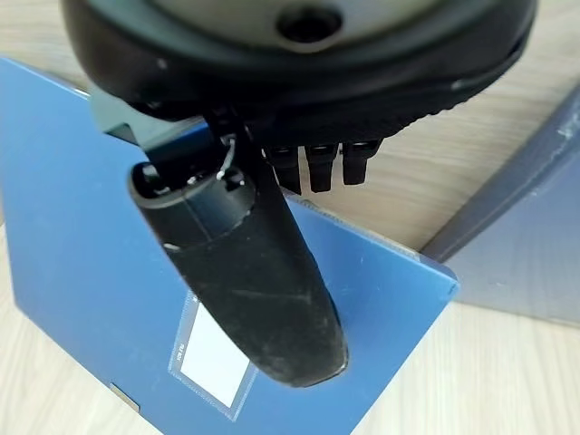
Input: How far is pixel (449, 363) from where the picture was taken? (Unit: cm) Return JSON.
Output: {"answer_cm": 25.2}
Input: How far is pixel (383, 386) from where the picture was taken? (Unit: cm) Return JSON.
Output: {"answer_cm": 13.8}
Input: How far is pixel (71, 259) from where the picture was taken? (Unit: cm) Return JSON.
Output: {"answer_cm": 19.7}
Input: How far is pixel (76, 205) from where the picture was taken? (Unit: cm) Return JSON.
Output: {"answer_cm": 17.3}
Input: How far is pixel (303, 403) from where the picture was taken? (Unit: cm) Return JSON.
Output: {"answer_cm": 15.6}
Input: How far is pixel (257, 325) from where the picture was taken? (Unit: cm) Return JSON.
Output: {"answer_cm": 7.4}
